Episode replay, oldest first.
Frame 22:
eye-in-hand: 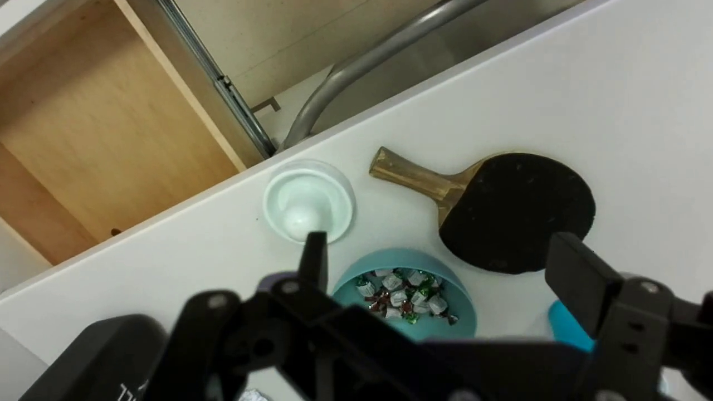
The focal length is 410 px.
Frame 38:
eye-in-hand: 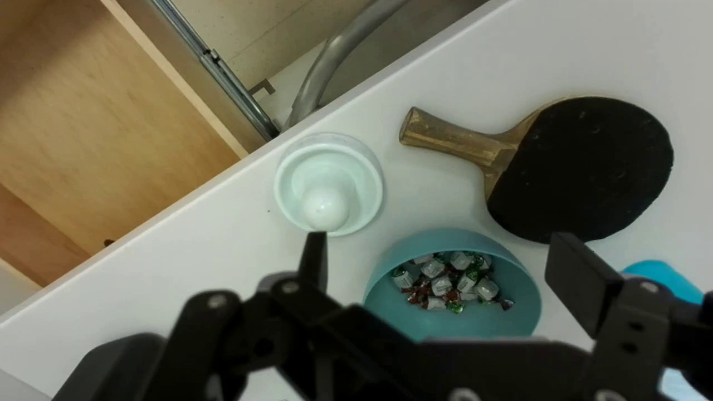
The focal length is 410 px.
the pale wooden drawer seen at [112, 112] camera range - 53.1 cm
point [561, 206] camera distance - 39.7 cm
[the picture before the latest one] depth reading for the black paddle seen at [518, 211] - 45.0 cm
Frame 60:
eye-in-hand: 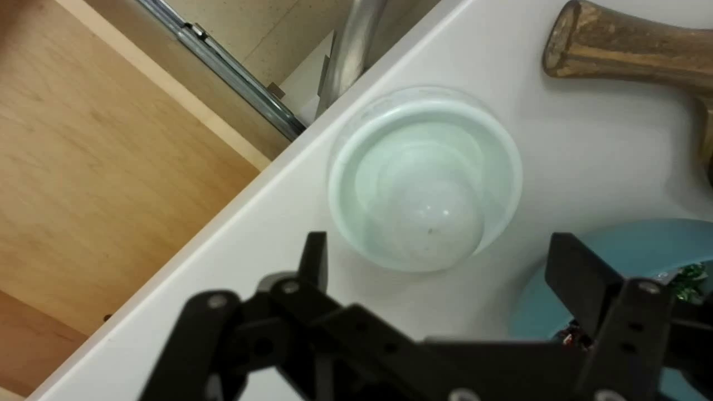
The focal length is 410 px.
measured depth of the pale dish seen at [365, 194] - 22.6 cm
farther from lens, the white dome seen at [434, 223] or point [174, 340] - The white dome seen at [434, 223]
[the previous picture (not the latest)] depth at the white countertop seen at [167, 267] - 45.4 cm
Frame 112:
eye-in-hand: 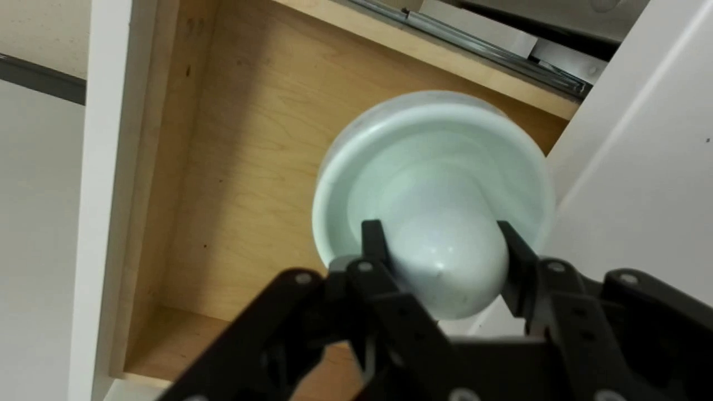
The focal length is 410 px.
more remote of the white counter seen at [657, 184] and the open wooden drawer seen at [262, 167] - The open wooden drawer
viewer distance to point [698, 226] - 24.9 cm
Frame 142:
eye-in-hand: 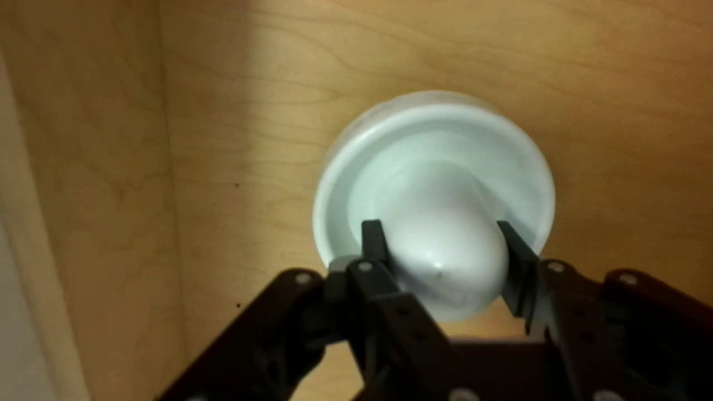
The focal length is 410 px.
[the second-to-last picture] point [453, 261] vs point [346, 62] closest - Point [453, 261]
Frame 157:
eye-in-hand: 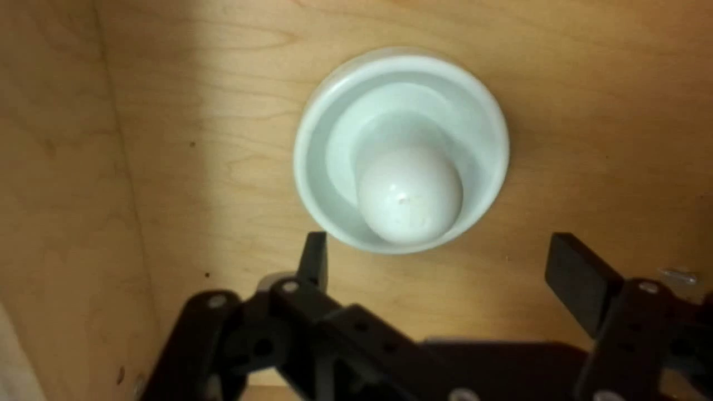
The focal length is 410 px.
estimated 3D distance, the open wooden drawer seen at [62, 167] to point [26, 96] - 3.0 cm
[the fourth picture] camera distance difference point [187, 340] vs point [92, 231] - 19.2 cm
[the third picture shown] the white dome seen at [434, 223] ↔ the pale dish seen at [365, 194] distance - 5.4 cm
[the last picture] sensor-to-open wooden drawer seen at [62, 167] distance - 15.3 cm
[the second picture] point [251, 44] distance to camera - 104.8 cm
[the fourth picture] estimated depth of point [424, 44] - 25.8 cm
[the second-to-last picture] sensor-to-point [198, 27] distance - 18.2 cm
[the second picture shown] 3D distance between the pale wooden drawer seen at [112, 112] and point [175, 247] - 22.6 cm
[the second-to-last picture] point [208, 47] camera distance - 18.6 cm
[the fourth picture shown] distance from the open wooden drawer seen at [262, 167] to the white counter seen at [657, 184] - 31.3 cm
